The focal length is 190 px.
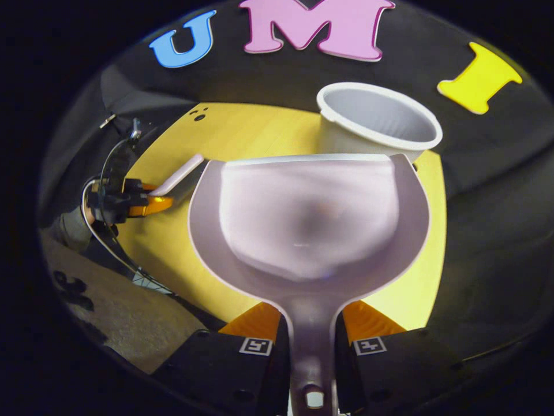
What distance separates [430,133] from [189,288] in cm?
61.0

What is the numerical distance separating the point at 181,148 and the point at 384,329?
2.485ft

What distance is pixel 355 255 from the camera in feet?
0.484

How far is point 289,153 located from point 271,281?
439 millimetres

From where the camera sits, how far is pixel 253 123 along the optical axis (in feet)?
1.986

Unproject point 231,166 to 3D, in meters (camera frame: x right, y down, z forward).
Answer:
(-0.052, -0.052, 0.196)

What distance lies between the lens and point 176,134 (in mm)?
662

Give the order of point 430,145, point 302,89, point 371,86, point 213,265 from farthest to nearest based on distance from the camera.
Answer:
point 302,89, point 371,86, point 430,145, point 213,265

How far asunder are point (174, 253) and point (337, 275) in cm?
41.5

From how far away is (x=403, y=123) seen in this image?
11.50 inches

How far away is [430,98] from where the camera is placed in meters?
0.261

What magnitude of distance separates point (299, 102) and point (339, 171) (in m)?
0.521

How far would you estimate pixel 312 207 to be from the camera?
0.171 m

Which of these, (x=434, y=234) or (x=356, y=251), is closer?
(x=356, y=251)

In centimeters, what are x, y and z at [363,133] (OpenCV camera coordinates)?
(10.8, -11.2, 20.3)

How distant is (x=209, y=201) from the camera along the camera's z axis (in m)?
0.178

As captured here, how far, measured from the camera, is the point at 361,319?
0.274 ft

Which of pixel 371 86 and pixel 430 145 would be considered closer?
pixel 430 145

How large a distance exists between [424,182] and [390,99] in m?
0.292

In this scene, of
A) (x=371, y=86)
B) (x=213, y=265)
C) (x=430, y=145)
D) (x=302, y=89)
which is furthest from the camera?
(x=302, y=89)

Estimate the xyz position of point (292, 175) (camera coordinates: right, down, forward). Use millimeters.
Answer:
(15, -36, 179)

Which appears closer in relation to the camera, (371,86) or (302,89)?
(371,86)

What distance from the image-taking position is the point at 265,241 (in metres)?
0.172
